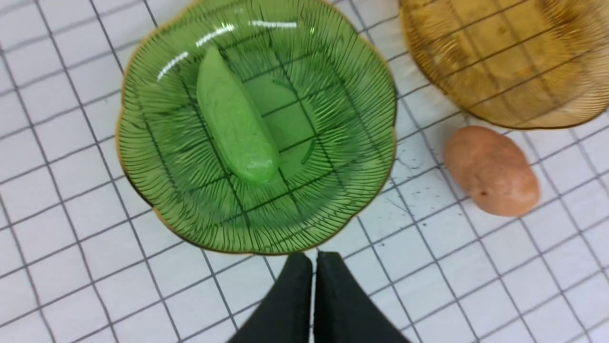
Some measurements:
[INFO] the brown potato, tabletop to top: 6.2 centimeters
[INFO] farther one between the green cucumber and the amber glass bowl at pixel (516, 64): the amber glass bowl
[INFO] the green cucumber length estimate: 12.2 centimeters
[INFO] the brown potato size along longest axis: 9.1 centimeters
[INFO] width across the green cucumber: 4.5 centimeters
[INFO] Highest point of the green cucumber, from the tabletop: 5.0 centimeters
